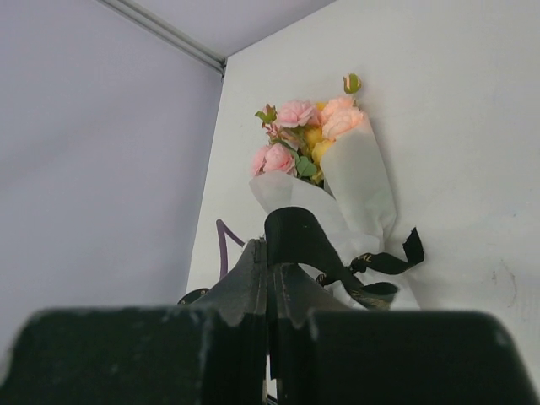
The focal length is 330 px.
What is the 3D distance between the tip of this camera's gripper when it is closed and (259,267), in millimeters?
44

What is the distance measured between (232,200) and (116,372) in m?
0.676

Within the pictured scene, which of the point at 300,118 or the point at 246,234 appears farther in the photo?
the point at 246,234

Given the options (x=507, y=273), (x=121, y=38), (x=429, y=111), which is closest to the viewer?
(x=507, y=273)

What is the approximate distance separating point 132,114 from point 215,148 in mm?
199

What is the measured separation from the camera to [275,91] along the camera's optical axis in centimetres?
68.7

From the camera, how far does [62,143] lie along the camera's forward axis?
63.7 centimetres

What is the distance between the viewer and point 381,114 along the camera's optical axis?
50.0 cm

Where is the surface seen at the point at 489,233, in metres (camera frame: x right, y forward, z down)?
(0.244, 0.369, 0.031)

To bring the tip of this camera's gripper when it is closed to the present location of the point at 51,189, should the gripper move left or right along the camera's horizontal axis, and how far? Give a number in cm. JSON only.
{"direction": "left", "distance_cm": 42.4}

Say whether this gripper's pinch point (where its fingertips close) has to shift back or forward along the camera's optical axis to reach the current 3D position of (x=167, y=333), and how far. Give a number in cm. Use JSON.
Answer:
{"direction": "back", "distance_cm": 11.7}

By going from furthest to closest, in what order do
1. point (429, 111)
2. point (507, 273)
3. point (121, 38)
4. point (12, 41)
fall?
1. point (121, 38)
2. point (12, 41)
3. point (429, 111)
4. point (507, 273)

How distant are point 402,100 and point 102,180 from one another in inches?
23.73

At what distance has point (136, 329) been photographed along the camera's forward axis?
0.108 ft

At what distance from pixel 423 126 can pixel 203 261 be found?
1.651 ft

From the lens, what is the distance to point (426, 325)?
0.033m

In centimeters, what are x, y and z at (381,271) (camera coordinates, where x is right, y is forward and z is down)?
(13.0, 39.5, 7.8)

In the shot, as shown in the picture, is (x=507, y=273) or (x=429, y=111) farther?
(x=429, y=111)

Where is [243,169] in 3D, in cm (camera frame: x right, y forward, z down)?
(-6.2, 70.1, -7.8)

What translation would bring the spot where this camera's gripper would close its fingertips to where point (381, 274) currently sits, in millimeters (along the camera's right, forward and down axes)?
(131, 244, 64)

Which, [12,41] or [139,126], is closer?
[12,41]

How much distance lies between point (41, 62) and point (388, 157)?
0.642 m

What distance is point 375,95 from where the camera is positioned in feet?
1.694

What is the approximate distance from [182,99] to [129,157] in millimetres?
213

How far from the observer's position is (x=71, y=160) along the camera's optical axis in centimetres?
65.0

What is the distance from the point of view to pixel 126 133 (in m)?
0.734

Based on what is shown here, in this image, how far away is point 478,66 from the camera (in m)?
0.419
